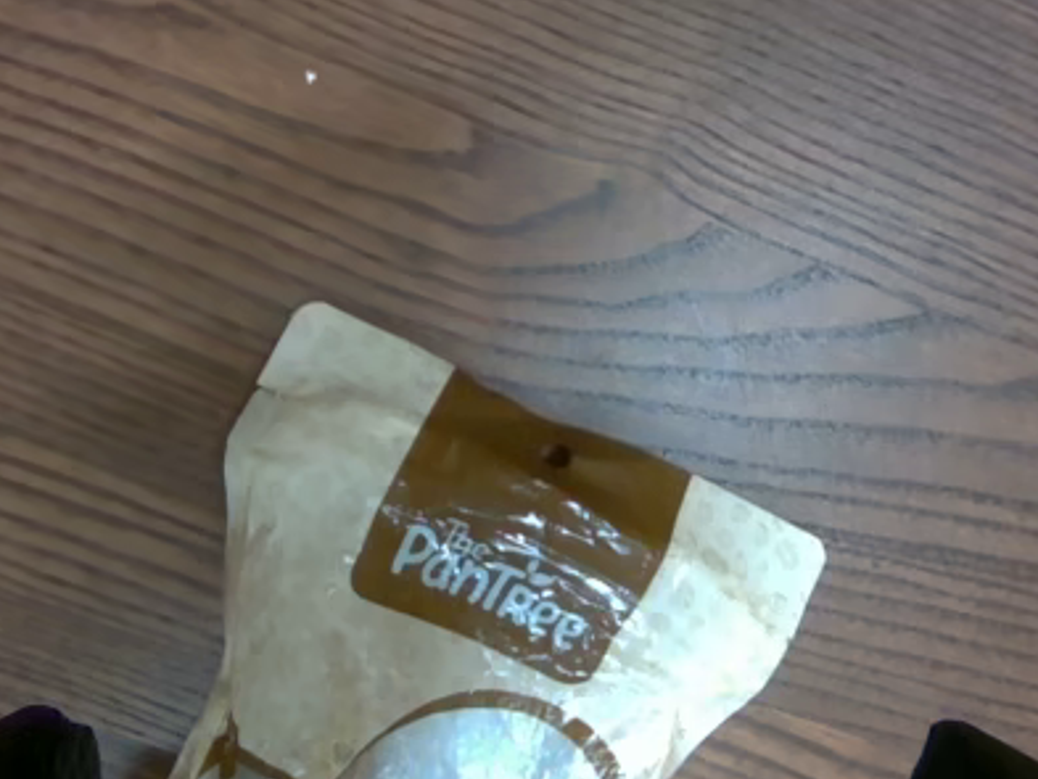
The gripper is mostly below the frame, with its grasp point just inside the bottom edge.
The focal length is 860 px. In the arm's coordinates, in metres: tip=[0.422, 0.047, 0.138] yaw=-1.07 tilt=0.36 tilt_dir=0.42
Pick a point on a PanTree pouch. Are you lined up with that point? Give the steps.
PanTree pouch: pixel (513, 600)
Where the gripper would land: (480, 544)
Error right in the picture ~ 0.008 m
Error up in the picture ~ -0.015 m
Picture right, in the arm's axes = (cos(yaw), sin(yaw)) = (cos(-1.07), sin(-1.07)) = (0.480, -0.877)
Picture up, in the arm's axes = (-sin(yaw), cos(yaw)) = (0.877, 0.480)
Move = error right * picture right + error up * picture up = 0.008 * (0.480, -0.877) + (-0.015) * (0.877, 0.480) = (-0.009, -0.014) m
Target = tip + move = (0.422, 0.047) + (-0.009, -0.014) = (0.413, 0.033) m
Length of the move = sqrt((-0.009)**2 + (-0.014)**2) = 0.017 m
Lined up (within 0.02 m)? 0.017 < 0.02, so yes
